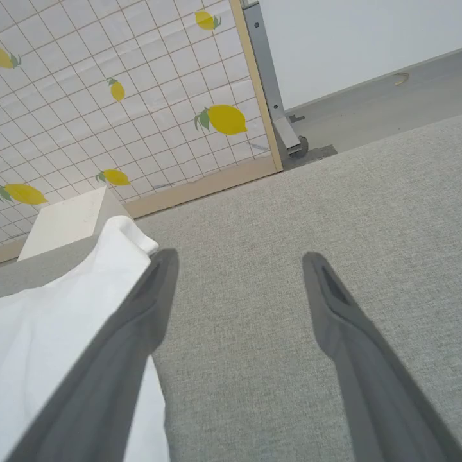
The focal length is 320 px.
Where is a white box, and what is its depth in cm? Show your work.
Position in the image: (72, 221)
Endpoints: (28, 235), (121, 203)
Span in pixels = sqrt((121 - 28)^2 + (235 - 203)^2) = 98 px
Physical span ≈ 25.7 cm
Distance = focal length * physical span / span in pixels = 320 * 25.7 / 98 = 83.9 cm
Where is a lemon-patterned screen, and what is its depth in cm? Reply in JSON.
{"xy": [42, 115], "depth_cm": 72.2}
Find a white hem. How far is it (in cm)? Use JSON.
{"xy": [30, 359], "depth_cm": 22.3}
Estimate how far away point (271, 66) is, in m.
0.85
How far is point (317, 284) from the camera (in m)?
0.09
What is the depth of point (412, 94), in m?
0.91
